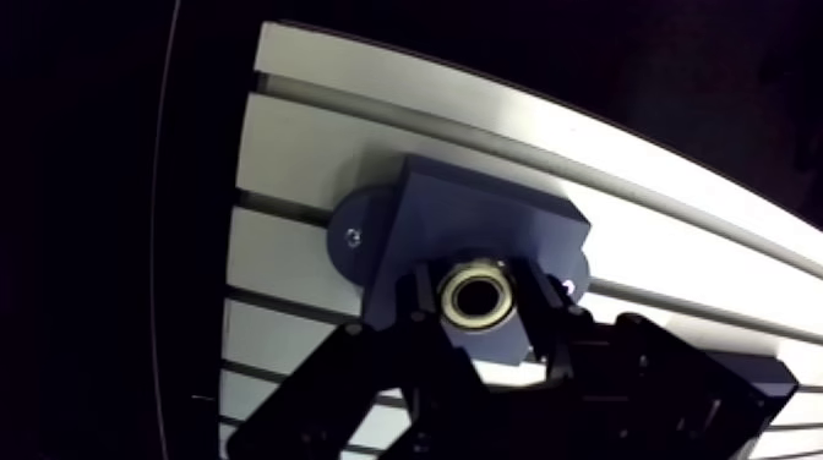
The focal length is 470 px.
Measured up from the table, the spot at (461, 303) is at 34 mm.
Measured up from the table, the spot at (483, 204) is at 24 mm.
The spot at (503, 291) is 35 mm above the table.
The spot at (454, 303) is 36 mm above the table.
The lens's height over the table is 180 mm.
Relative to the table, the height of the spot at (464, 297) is 33 mm.
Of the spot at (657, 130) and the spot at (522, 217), the spot at (522, 217) is higher.
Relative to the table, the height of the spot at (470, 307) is 35 mm.
